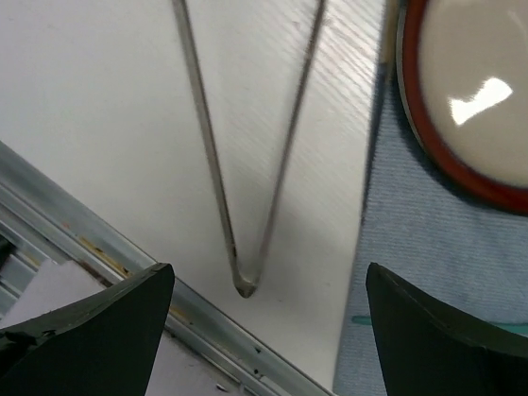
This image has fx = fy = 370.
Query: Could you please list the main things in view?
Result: Metal tongs-like object, red-rimmed round object, teal stick, grey cloth, metal rail, dark gripper fingers
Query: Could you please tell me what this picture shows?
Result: It shows a close view past two dark gripper fingers of a V-shaped metal object on a pale surface, with a metal rail on the left and a round, red-rimmed object on grey-blue material on the right.
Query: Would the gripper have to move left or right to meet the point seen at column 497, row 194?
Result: Right
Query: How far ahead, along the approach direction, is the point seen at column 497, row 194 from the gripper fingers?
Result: 8.6 centimeters
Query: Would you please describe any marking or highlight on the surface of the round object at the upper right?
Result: It has a bright white patch of reflected light on its smooth, glossy beige surface.
